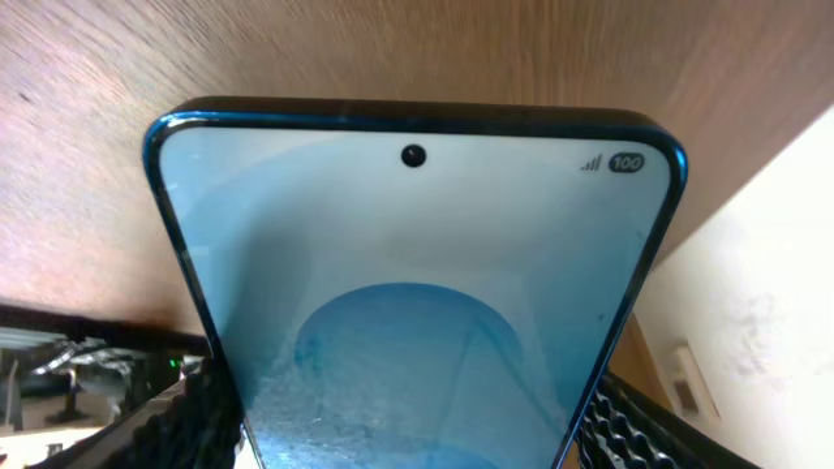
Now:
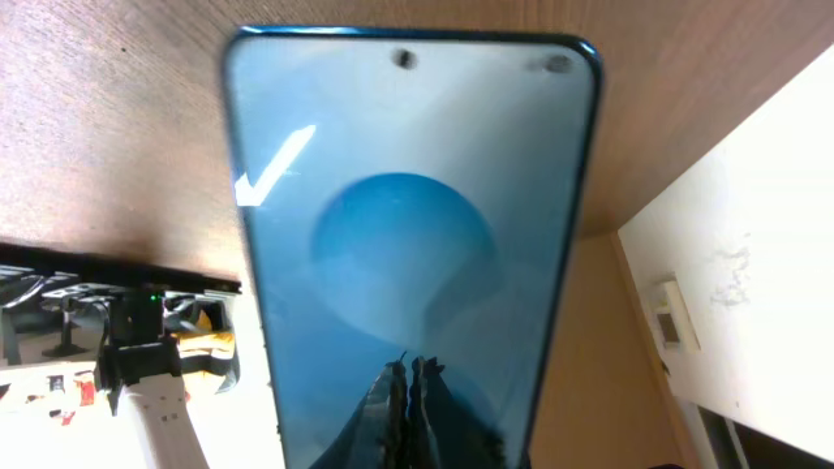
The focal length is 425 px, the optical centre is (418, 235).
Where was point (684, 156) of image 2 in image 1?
[684, 226]
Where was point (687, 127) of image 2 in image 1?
[682, 200]
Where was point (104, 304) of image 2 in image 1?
[127, 369]
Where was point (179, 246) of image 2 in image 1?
hidden
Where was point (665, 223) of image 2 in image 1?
[675, 286]
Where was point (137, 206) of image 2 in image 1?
[171, 278]
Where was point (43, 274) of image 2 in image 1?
[74, 340]
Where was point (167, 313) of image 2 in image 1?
[182, 377]
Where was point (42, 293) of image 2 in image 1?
[71, 359]
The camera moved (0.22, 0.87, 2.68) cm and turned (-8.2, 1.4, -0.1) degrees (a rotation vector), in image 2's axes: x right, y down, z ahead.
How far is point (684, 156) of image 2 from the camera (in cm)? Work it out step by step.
In image 1: (684, 226)
Lens distortion: small
Without the rotation = (684, 226) rotated by (8.2, -1.4, 0.1) degrees = (673, 166)
Shift in x = 673 - 684 = -11 px
Pixels from centre = 673 - 418 = 255 px
Depth = (focal length × move right - pixels from centre × move ahead) / shift = (425 × 0.22 - 255 × 2.68) / (-11) = (93.5 - 683.4) / (-11) = -589.9 / (-11) = 53.6 cm
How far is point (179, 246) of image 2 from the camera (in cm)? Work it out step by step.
In image 1: hidden, so can't triangulate
Depth by eye ≈ 48.7 cm
